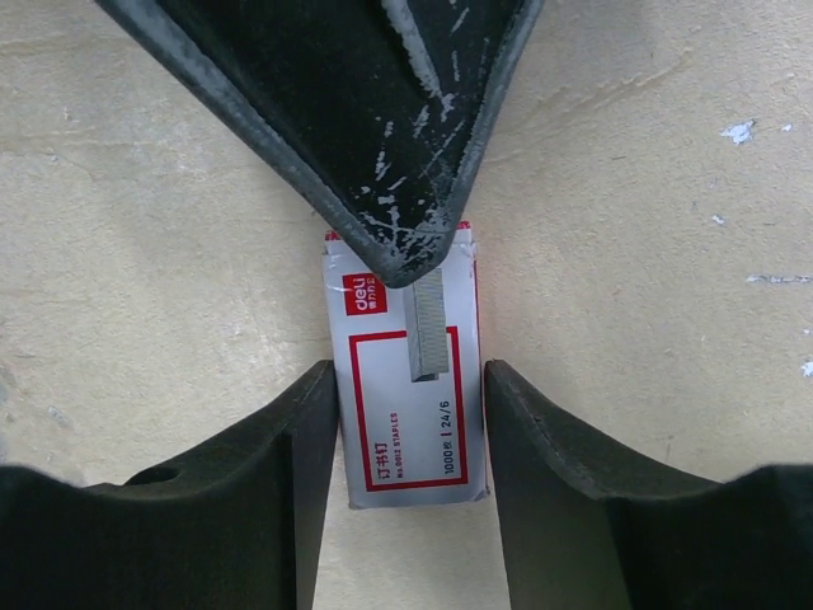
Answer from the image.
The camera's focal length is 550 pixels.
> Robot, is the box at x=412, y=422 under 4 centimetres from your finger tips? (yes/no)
Yes.
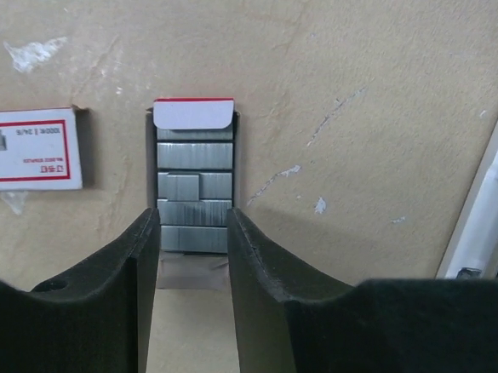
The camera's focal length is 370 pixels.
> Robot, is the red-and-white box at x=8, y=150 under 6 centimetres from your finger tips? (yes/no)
No.
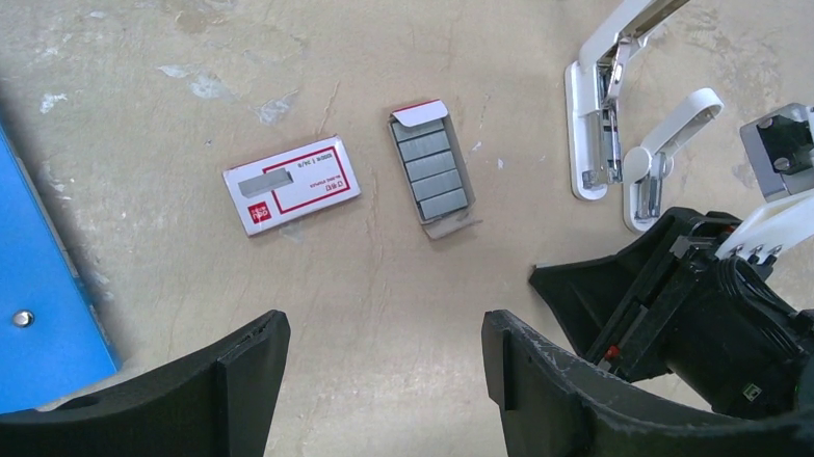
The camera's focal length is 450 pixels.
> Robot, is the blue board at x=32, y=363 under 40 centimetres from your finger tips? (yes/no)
Yes.
